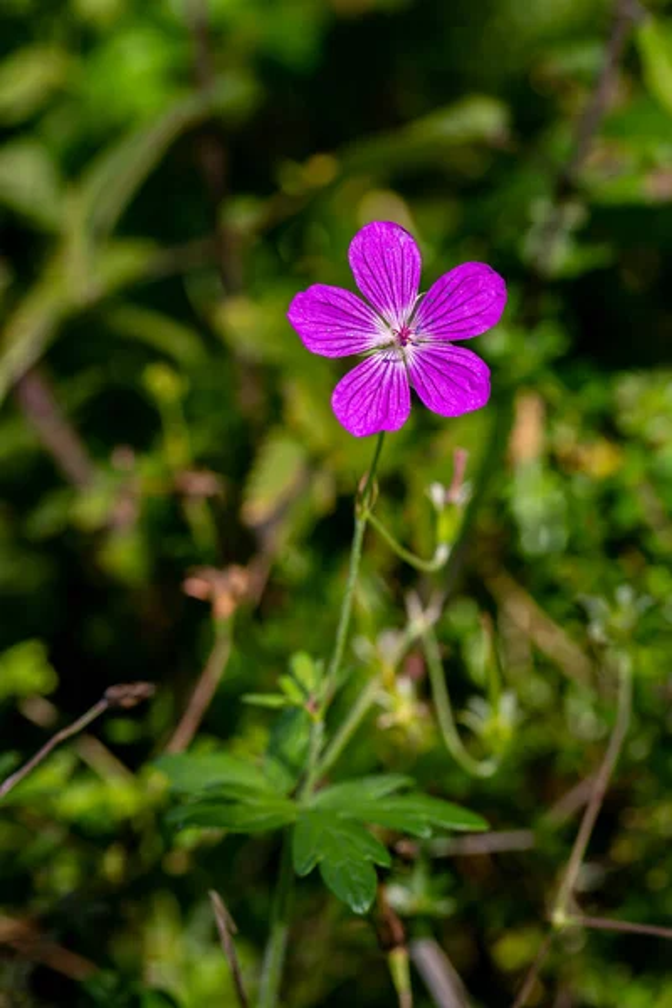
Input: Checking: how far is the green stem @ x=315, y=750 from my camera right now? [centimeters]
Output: 24.2 centimeters from the camera.
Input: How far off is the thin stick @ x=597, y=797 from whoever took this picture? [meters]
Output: Roughly 0.264 meters.
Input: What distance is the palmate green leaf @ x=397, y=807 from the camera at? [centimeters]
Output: Estimated at 23.9 centimeters.
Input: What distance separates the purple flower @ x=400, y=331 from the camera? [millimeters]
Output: 241 millimeters.
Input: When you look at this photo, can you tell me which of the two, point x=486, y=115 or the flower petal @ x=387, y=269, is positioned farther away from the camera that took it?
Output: The more distant is point x=486, y=115.
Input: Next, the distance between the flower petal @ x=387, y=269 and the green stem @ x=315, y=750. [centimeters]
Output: Around 7.4 centimeters, point to point.
